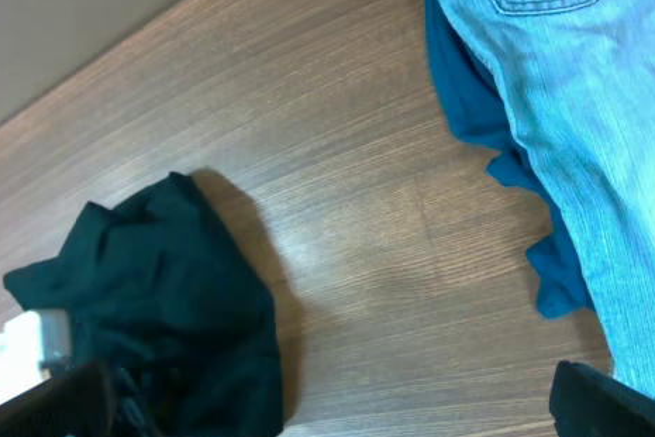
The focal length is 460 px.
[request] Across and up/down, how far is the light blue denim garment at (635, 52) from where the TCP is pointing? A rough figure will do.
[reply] 7 in to the right, 2 in up
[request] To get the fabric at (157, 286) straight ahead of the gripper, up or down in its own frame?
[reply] Down
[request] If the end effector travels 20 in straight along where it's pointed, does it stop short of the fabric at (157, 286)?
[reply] No
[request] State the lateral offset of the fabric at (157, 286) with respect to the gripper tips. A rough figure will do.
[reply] 7 in to the left
